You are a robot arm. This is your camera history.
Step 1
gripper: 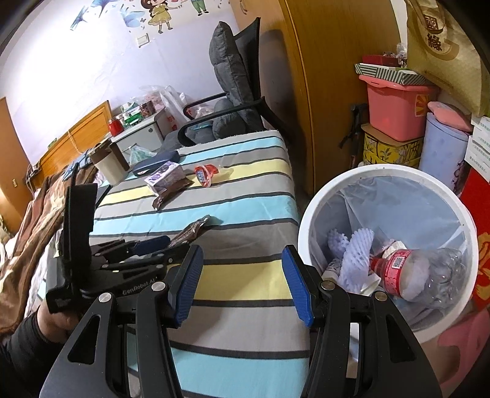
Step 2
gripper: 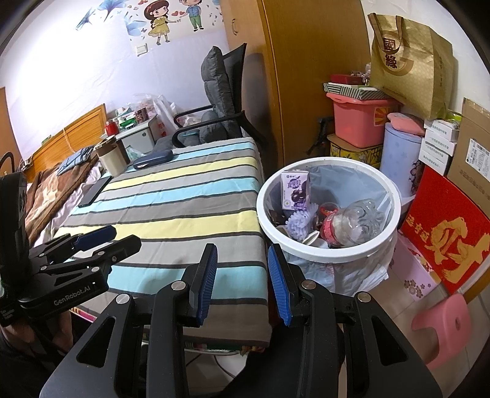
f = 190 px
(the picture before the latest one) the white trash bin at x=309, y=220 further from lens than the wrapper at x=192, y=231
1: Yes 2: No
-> 2
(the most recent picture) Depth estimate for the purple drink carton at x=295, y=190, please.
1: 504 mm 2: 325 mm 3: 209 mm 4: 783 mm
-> 2
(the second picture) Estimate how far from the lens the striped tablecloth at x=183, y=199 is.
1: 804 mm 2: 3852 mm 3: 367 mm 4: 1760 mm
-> 3
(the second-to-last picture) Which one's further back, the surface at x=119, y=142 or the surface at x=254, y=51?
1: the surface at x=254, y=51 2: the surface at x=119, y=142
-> 2
